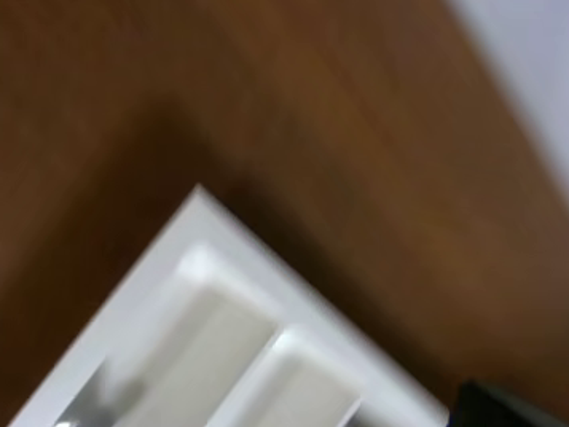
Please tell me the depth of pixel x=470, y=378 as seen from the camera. 47 centimetres
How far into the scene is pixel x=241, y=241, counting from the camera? 28 centimetres
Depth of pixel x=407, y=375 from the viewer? 43 centimetres
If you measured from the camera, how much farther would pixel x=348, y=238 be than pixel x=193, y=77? 8 centimetres
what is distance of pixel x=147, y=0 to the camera 28 centimetres
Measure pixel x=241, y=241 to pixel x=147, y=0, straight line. 14 centimetres
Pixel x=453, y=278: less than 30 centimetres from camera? nope
